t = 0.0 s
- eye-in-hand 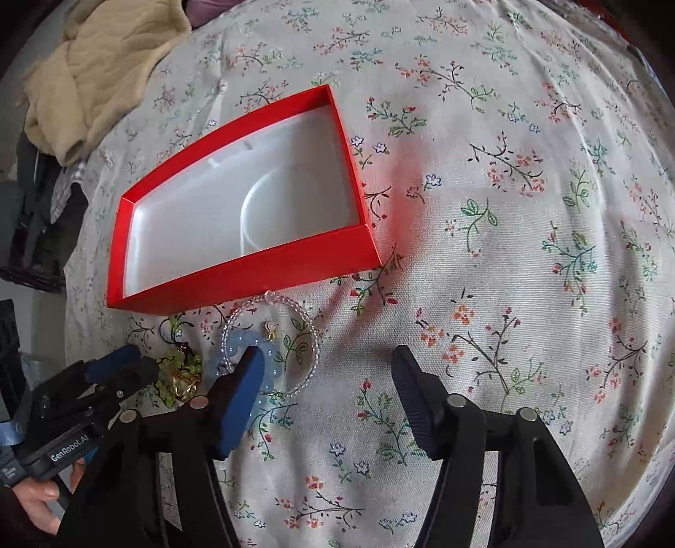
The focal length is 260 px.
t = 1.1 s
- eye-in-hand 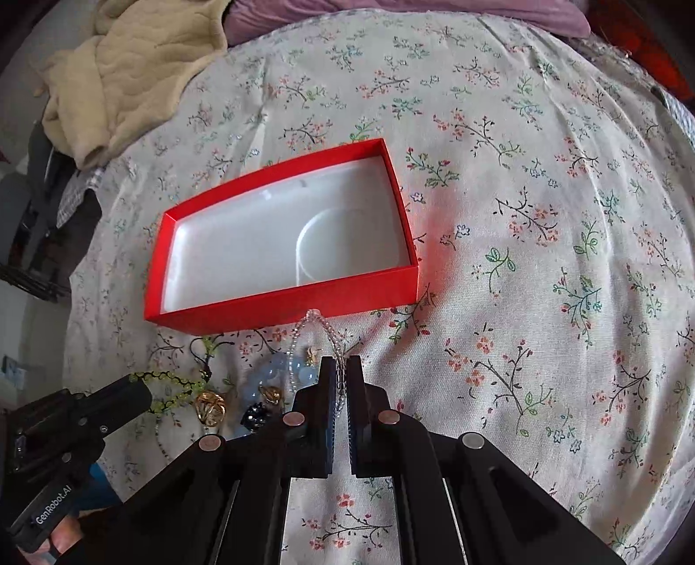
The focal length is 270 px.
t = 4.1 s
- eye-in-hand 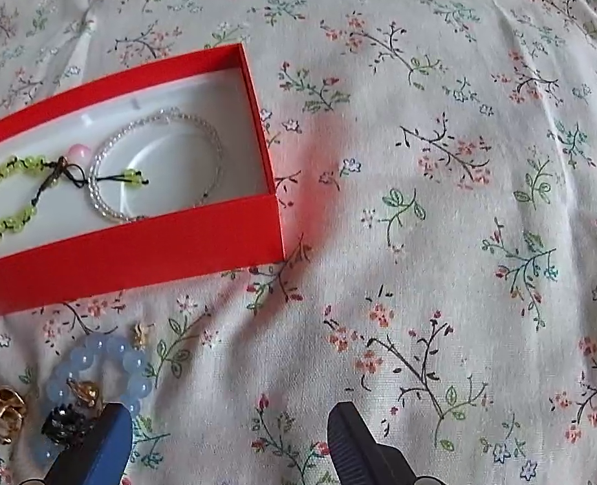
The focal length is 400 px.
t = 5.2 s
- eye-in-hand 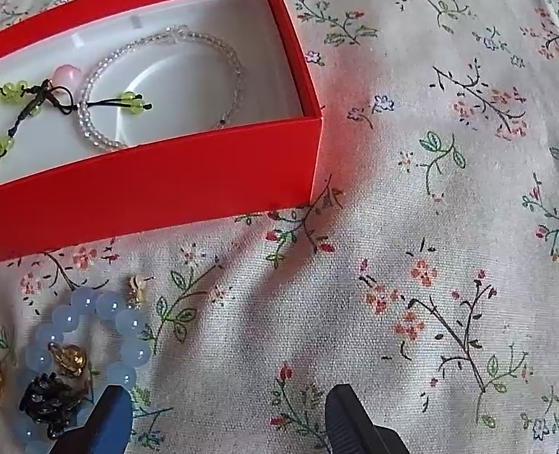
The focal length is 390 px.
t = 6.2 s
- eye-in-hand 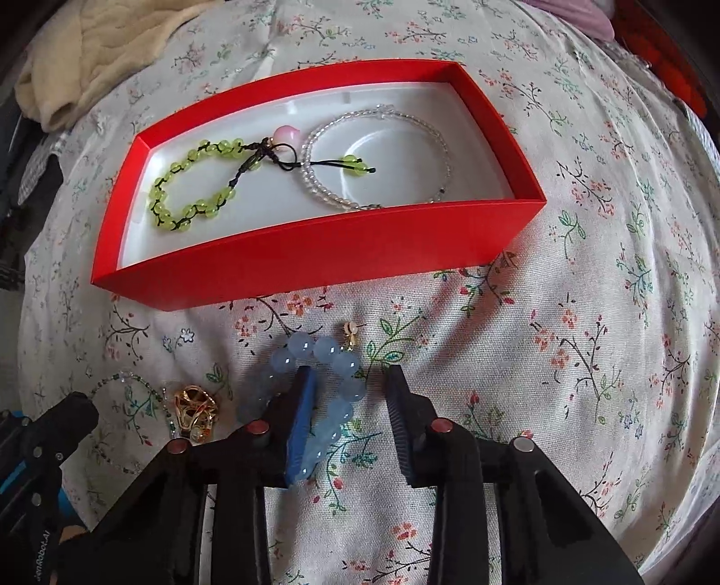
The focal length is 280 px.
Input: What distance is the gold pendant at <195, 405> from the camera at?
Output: 0.121 m
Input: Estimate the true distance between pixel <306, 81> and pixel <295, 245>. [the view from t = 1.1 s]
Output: 0.251 m
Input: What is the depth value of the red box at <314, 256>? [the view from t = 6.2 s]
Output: 0.097 m
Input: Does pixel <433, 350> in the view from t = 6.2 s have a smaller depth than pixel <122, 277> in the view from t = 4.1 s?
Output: yes
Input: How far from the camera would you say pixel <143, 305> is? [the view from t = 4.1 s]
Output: 0.180 m
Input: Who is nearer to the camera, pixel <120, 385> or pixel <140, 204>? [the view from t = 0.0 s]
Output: pixel <120, 385>
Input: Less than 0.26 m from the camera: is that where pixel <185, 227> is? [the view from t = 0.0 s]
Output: yes
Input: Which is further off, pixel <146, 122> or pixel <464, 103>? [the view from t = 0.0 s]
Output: pixel <146, 122>
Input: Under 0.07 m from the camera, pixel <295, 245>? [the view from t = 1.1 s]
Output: no
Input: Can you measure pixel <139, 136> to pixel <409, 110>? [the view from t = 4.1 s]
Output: 0.151 m
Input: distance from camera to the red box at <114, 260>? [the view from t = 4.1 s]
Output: 0.155 m
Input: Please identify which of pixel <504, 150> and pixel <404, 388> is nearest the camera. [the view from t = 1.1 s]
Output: pixel <404, 388>
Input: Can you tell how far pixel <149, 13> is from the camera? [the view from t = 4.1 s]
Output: 0.277 m
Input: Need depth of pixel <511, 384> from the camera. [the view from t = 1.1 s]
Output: 0.136 m
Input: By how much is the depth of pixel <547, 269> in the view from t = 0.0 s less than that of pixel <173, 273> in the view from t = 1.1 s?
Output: 0.073 m
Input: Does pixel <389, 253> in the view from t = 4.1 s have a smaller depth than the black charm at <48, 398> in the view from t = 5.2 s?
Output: no
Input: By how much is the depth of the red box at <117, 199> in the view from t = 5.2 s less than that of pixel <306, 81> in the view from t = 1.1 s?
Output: 0.142 m
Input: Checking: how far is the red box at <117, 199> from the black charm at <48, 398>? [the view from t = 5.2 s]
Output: 0.082 m
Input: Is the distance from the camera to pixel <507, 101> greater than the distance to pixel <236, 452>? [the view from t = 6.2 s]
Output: yes
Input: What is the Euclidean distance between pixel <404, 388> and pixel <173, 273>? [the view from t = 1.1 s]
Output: 0.187 m
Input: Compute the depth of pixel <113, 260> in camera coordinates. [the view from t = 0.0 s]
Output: 0.143 m
